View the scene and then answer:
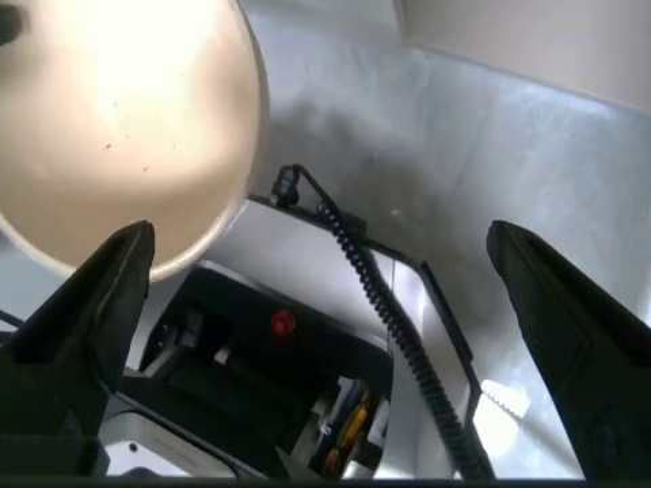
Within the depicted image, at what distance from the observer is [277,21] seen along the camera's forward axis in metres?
0.718

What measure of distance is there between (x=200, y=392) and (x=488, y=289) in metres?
0.480

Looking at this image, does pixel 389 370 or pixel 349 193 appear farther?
pixel 349 193

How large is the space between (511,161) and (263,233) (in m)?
0.404

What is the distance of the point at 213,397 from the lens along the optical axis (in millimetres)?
527

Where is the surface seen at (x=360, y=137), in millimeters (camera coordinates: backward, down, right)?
(-735, -175, 55)

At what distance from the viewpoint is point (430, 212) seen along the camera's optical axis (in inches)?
28.95

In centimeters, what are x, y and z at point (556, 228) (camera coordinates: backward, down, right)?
(-70.2, -2.4, 34.9)

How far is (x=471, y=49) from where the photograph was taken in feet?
1.814

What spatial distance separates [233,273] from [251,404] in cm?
16.7

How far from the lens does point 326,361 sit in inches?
22.72

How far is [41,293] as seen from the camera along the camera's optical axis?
31.71 inches

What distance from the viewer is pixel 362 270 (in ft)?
1.621

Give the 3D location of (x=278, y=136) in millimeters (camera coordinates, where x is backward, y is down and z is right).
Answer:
(-765, -187, -83)

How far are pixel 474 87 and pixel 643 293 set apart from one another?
39.7 cm

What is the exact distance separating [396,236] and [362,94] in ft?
0.783

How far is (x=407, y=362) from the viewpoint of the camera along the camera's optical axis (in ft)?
1.633

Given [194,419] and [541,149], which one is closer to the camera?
[194,419]

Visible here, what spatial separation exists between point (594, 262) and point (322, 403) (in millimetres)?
465

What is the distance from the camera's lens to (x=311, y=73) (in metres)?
0.730
